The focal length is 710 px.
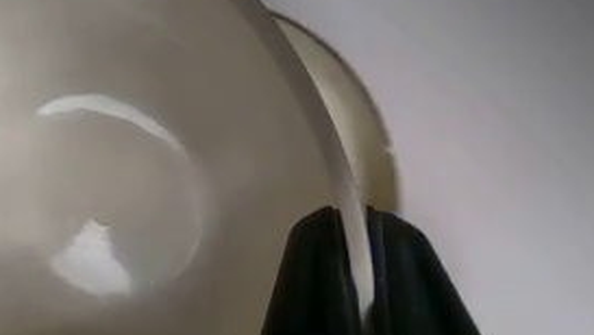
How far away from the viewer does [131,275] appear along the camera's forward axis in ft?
0.572

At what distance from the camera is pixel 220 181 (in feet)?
0.541

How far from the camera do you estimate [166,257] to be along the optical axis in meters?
0.173

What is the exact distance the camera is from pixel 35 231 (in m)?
0.177

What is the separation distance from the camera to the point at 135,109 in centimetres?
17.1

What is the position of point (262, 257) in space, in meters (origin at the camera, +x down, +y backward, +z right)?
(0.020, -0.156, -0.008)

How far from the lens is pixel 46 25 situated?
6.39 inches

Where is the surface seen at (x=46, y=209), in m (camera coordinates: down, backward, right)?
(0.011, -0.177, -0.062)

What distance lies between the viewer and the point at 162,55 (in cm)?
15.8

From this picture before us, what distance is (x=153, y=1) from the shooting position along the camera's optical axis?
0.150 meters

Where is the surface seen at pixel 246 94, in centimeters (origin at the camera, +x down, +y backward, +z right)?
(-1.5, -15.0, -1.0)

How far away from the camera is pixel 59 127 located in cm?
17.6
